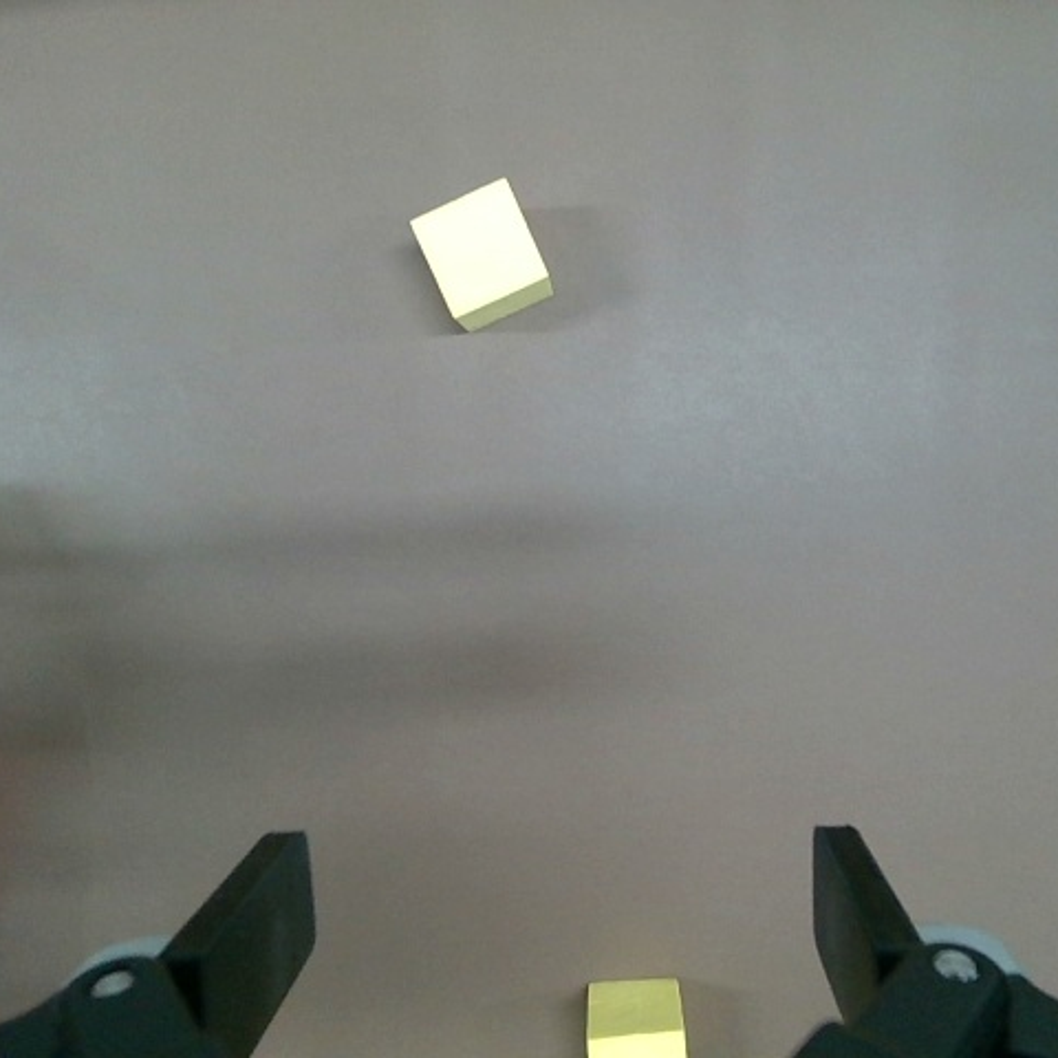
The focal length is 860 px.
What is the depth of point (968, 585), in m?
0.566
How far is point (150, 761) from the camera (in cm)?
57.6
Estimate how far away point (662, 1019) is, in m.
0.551
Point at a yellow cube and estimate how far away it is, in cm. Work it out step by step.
Pixel: (633, 1019)
Opposite edges: (587, 1018), (684, 1018)
Apparent size = 684 - 587 = 97 px
Actual size ~ 6.4 cm
Distance from the camera = focal length * actual size / apparent size = 860 * 6.4 / 97 = 56.7 cm
